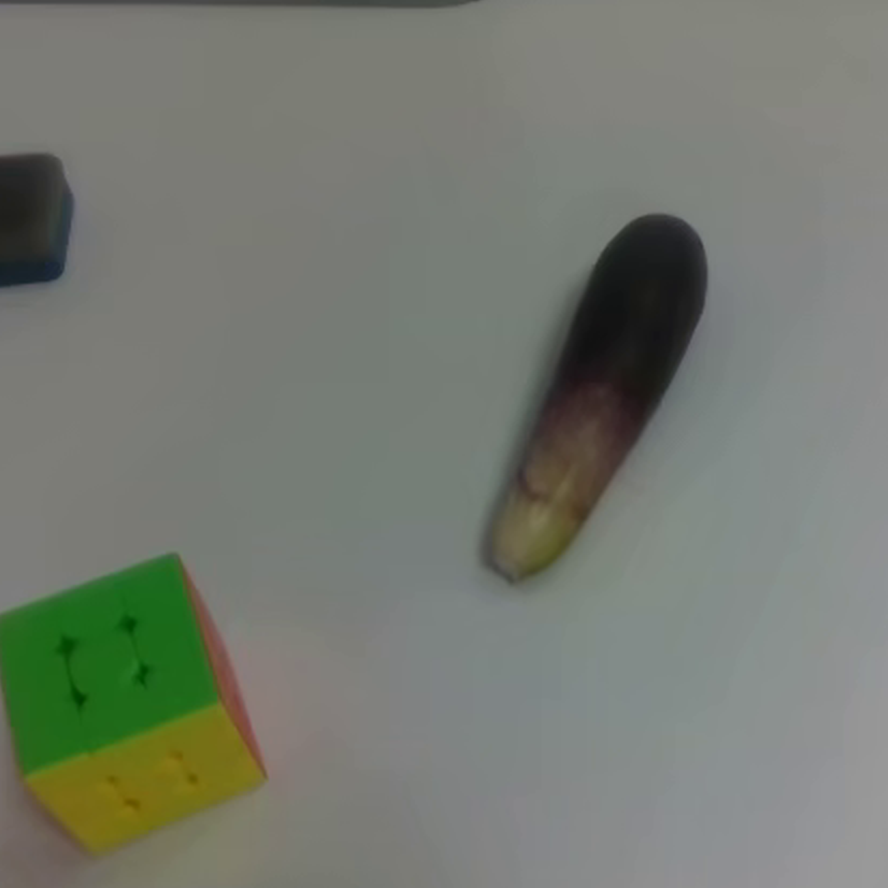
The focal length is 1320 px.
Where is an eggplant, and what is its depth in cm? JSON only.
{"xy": [639, 312], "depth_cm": 45.0}
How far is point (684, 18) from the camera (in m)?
0.610
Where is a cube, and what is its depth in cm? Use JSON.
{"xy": [132, 734], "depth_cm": 34.2}
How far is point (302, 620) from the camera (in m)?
0.427
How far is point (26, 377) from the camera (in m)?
0.499
